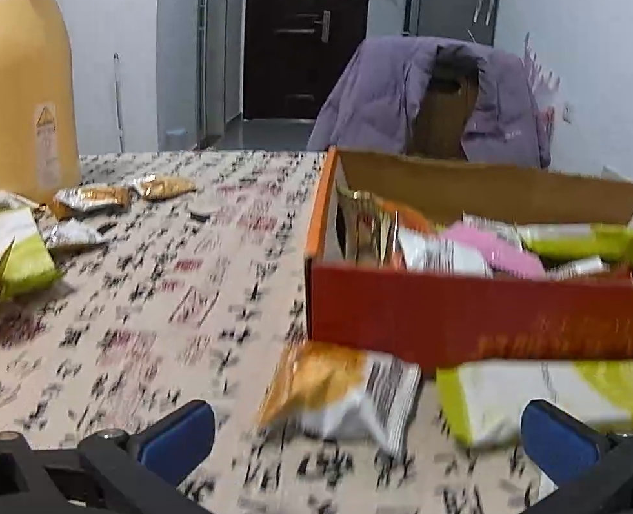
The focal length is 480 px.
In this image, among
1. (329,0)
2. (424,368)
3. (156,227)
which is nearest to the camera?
(424,368)

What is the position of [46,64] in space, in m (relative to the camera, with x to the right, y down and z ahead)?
(-0.303, -0.214, 0.445)

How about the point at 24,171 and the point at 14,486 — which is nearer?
the point at 14,486

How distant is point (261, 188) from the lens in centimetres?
53.1

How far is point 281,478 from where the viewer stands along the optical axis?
194 millimetres

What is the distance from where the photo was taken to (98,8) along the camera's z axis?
2.29 metres

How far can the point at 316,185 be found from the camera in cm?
55.1

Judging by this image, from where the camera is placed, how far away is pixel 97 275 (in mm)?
352

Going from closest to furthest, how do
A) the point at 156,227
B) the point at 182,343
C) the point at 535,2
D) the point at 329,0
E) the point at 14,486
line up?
1. the point at 14,486
2. the point at 182,343
3. the point at 156,227
4. the point at 535,2
5. the point at 329,0

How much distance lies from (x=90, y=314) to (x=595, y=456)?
30.8cm

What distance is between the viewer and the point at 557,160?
1.87 meters

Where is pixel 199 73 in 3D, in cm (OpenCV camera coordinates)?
(-89.3, -137.3, 336.4)

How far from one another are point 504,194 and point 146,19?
256.5 centimetres

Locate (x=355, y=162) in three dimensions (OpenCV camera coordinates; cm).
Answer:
(3.4, -8.5, 42.8)

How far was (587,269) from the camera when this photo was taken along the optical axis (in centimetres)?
27.8

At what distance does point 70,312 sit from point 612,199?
491mm

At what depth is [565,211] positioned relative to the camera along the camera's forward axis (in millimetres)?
428

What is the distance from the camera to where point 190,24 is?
296.6 cm

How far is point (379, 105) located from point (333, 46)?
3669mm

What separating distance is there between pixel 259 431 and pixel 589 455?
0.533ft

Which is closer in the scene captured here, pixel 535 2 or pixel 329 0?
pixel 535 2

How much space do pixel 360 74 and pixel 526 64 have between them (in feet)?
4.95

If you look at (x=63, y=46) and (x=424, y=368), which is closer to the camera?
(x=424, y=368)
